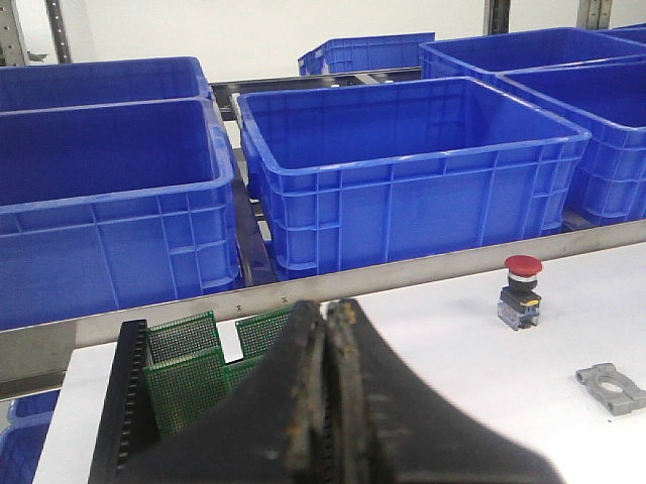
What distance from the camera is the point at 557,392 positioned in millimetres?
473

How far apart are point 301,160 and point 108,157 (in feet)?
1.01

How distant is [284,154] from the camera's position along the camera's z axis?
2.778 feet

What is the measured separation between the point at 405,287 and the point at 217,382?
318 millimetres

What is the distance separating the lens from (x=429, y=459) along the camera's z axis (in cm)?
5.4

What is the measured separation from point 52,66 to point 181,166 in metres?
0.40

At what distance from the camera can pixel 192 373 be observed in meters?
0.39

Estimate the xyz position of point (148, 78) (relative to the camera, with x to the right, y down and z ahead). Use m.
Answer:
(-0.358, -0.294, 1.026)

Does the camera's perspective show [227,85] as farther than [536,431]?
Yes

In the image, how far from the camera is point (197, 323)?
44.3 centimetres

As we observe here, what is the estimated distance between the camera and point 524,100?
2.541 ft

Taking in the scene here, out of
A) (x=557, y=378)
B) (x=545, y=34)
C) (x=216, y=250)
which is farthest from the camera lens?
(x=545, y=34)

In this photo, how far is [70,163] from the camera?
2.527 ft

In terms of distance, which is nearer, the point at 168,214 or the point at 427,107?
the point at 168,214

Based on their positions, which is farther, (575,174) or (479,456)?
(575,174)

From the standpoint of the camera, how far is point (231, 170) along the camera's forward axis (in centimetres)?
54.5

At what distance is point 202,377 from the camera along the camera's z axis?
0.39 m

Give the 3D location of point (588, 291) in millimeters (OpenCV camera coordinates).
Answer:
(334, 88, 631)

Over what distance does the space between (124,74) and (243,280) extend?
0.62 meters

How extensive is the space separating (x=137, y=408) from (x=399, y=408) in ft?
1.09

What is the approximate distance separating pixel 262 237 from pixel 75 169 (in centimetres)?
31.7

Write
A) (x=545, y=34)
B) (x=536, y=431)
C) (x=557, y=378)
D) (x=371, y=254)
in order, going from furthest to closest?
(x=545, y=34), (x=371, y=254), (x=557, y=378), (x=536, y=431)

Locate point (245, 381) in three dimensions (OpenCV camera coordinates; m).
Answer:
(-0.012, 0.025, 0.078)
